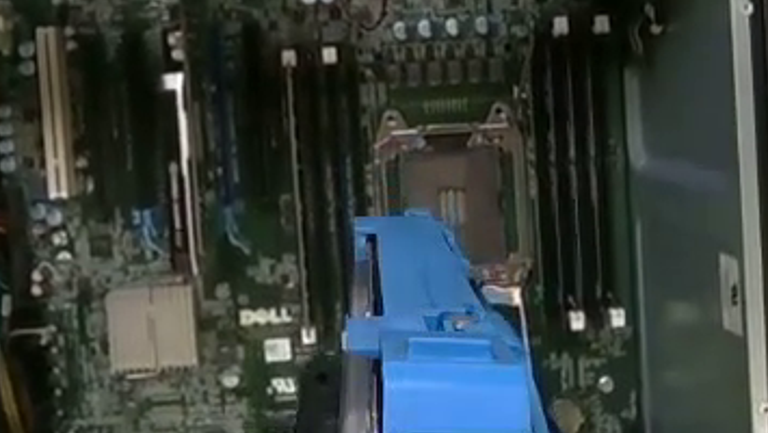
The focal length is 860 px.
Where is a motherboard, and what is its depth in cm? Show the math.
Position in the image: (135, 146)
Edge pixels: (7, 194), (621, 158)
Size in pixels = √((621 - 7)² + (194 - 158)²) = 615 px
Physical size ≈ 31.8 cm
Distance from the camera = focal length × physical size / size in pixels = 860 × 31.8 / 615 = 44.5 cm
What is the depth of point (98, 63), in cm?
44.2
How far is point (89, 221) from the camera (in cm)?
44.5
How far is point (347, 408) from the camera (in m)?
0.123
